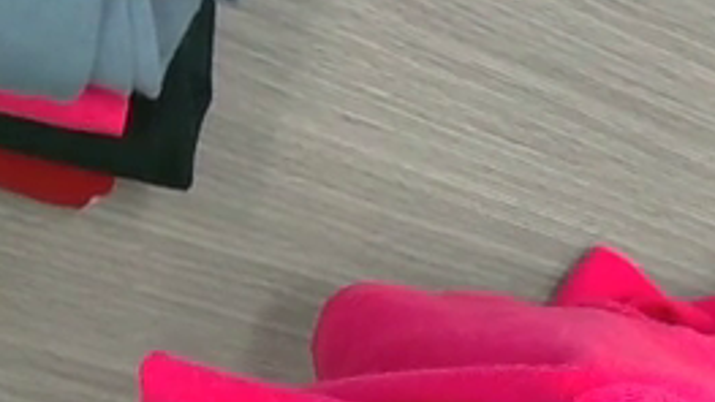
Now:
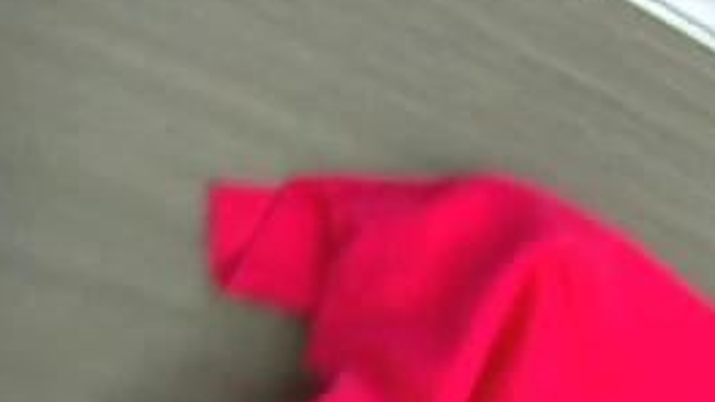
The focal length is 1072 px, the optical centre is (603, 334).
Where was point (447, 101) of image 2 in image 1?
out of view
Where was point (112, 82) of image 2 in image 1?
out of view
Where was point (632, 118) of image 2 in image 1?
out of view
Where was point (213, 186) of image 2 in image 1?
out of view
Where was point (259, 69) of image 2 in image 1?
out of view
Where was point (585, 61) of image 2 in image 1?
out of view
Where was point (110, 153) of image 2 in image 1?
out of view
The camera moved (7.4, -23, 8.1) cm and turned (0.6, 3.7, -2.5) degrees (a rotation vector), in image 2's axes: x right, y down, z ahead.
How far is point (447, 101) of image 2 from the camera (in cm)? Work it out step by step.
In image 1: out of view, so can't triangulate
Depth ~ 38.8 cm
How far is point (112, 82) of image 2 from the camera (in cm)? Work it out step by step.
In image 1: out of view, so can't triangulate
Depth ~ 33.1 cm
